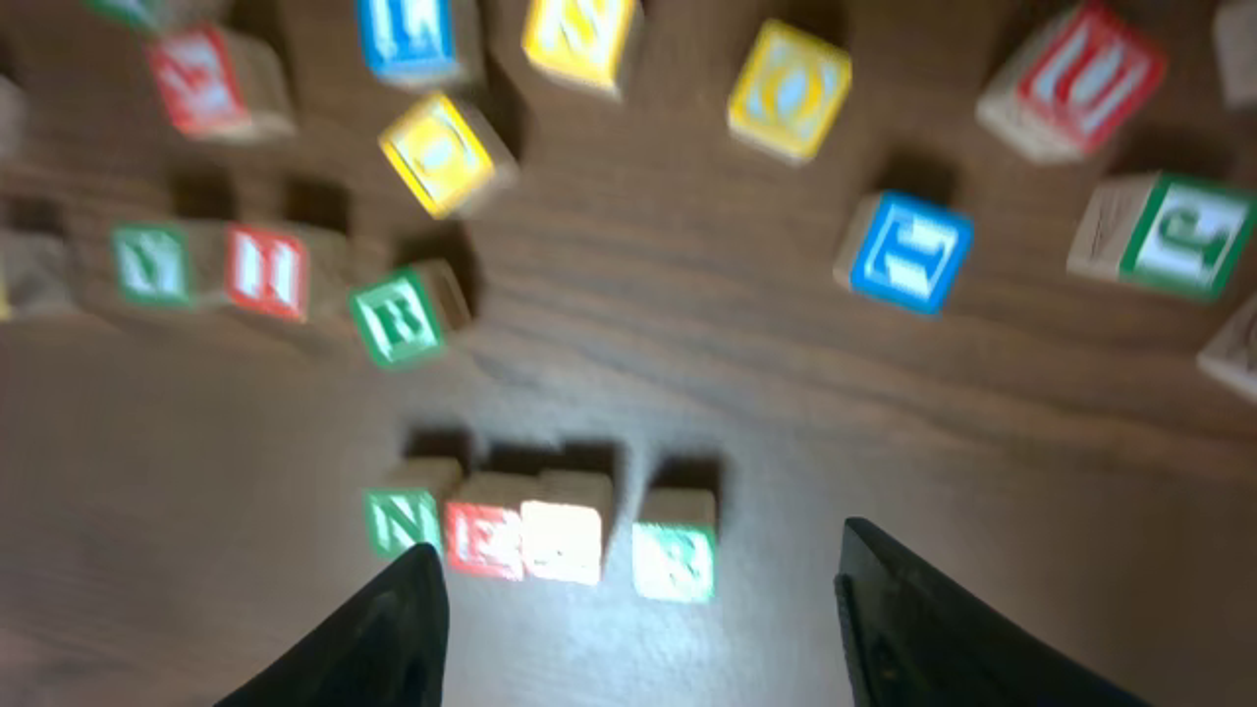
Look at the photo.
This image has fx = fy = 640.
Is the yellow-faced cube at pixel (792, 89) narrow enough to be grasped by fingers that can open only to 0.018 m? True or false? false
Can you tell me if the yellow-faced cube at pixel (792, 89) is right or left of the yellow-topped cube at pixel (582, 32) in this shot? right
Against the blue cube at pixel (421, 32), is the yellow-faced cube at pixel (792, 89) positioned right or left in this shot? right
